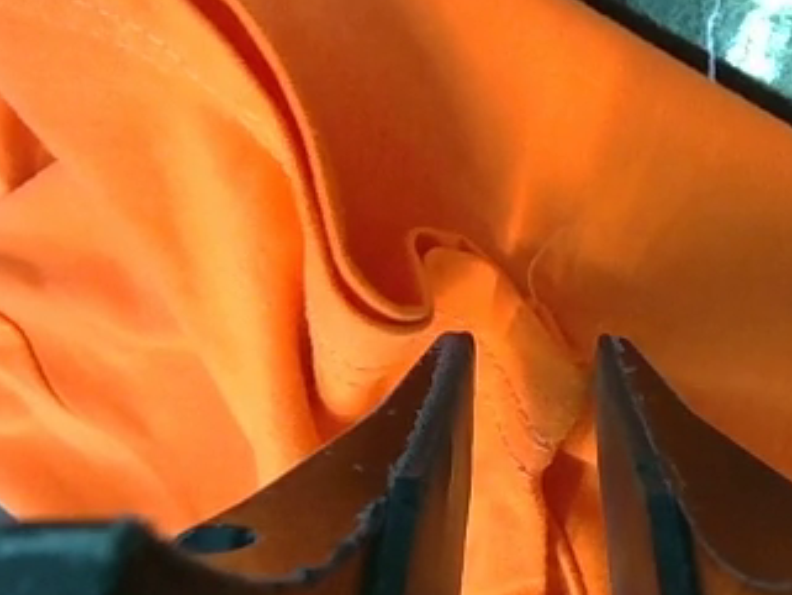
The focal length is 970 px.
Q: So if I just push forward from here, do I pass within 3 centimeters of the orange t-shirt located at (191, 193)? Yes or no?
A: No
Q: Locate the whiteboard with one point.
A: I can't tell, because I don't see any whiteboard.
